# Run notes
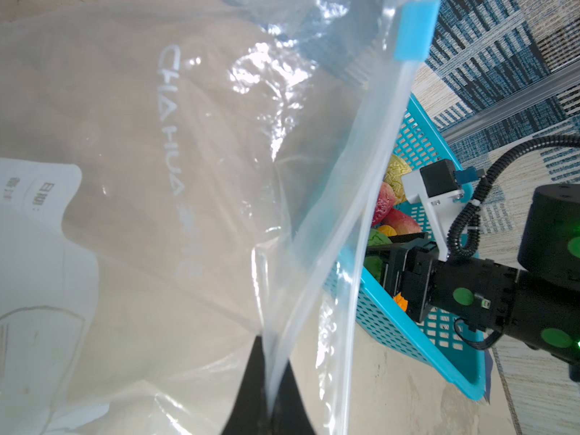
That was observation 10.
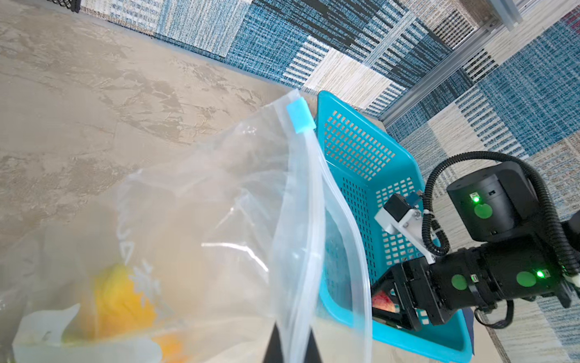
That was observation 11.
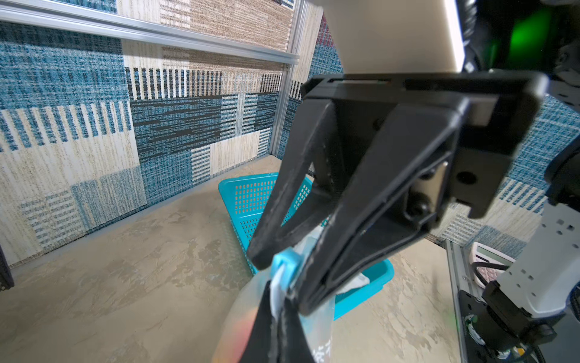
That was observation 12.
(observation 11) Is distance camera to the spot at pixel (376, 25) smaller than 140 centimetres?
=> Yes.
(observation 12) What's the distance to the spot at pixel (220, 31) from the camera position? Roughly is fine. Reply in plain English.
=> The spot at pixel (220, 31) lies at roughly 51 centimetres from the camera.
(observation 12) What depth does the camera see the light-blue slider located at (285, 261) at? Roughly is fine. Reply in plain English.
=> The depth of the light-blue slider located at (285, 261) is 9 centimetres.
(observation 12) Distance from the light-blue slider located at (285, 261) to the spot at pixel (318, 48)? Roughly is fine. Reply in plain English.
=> From the spot at pixel (318, 48) to the light-blue slider located at (285, 261) it is 79 centimetres.
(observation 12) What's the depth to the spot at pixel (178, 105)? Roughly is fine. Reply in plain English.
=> The spot at pixel (178, 105) lies at roughly 52 centimetres from the camera.
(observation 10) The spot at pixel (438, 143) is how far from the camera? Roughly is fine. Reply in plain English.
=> Relative to the camera, the spot at pixel (438, 143) sits at a depth of 44 centimetres.
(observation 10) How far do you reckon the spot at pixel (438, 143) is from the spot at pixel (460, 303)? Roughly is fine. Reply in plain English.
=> The spot at pixel (460, 303) lies at a distance from the spot at pixel (438, 143) of about 30 centimetres.
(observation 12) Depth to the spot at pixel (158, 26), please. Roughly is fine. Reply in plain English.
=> Measured from the camera, the spot at pixel (158, 26) is 37 centimetres away.
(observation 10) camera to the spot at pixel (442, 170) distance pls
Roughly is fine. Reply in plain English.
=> The distance between the lens and the spot at pixel (442, 170) is 25 centimetres.
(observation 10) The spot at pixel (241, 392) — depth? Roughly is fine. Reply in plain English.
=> The spot at pixel (241, 392) lies at roughly 7 centimetres from the camera.
